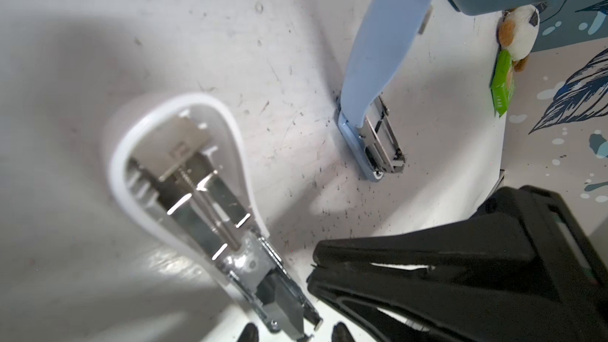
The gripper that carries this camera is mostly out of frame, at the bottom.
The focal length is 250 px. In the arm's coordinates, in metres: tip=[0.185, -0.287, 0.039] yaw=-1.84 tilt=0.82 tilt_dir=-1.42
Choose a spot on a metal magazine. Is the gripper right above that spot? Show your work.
Metal magazine: at (278, 302)
Spot straight below the gripper: (277, 326)
Gap right in the image ≈ 0.000 m
Gap up in the image ≈ 0.009 m
Image right, in the arm's axes = (cos(yaw), sin(yaw)) = (cos(-1.84), sin(-1.84)) = (-0.266, -0.964)
Image up, in the arm's axes = (-sin(yaw), cos(yaw)) = (0.964, -0.266)
Move = gap right × image right + gap up × image up = 0.000 × (-0.266, -0.964) + 0.009 × (0.964, -0.266) = (0.009, -0.002) m
Target = tip + move = (0.185, -0.287) + (0.009, -0.002) = (0.194, -0.289) m
Length of the move = √(0.009² + (-0.002)²) = 0.009 m
Lined up (within 0.02 m)? 0.009 < 0.02, so yes
